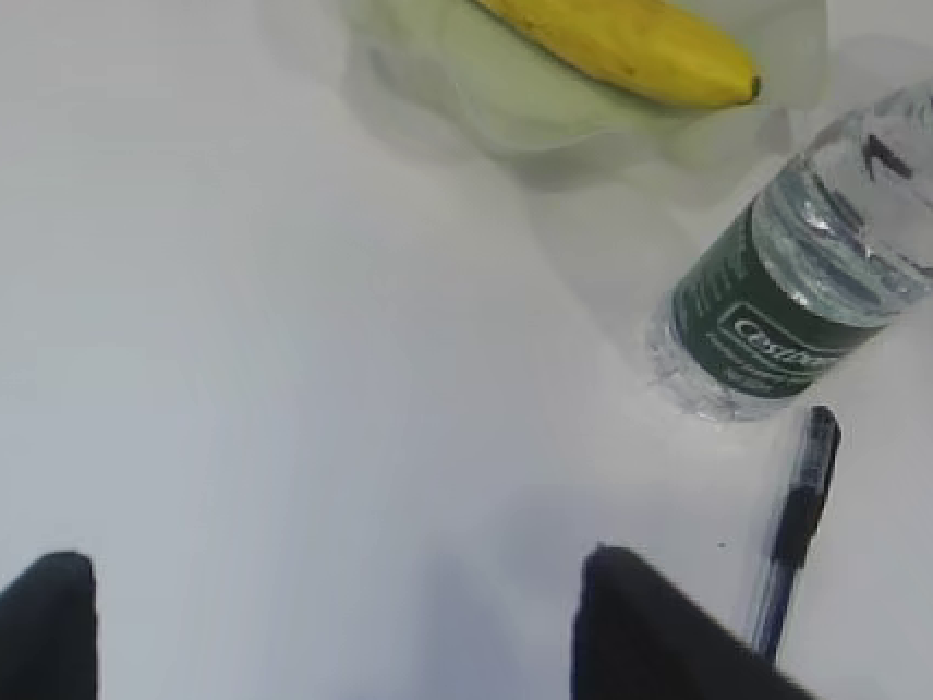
How far is the bottle at [870, 221] in front of your fingers, counting only the gripper's forward direction?
Around 20.3cm.

how far ahead of the gripper tips is the pen at [807, 493] along its axis
Around 24.7cm.

lateral/vertical alignment correction for the banana at [604, 25]
Right 11.7cm, up 3.5cm.

